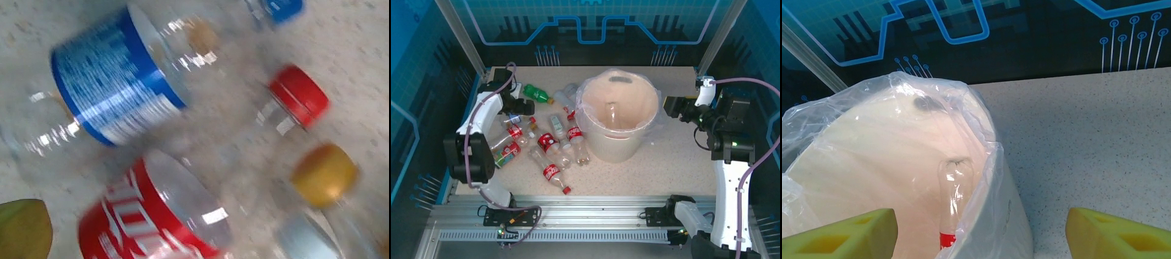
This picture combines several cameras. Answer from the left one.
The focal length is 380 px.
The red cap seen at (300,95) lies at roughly 7.1 in from the camera.
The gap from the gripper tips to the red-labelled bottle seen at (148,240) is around 3.4 in.
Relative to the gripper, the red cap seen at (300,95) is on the right.
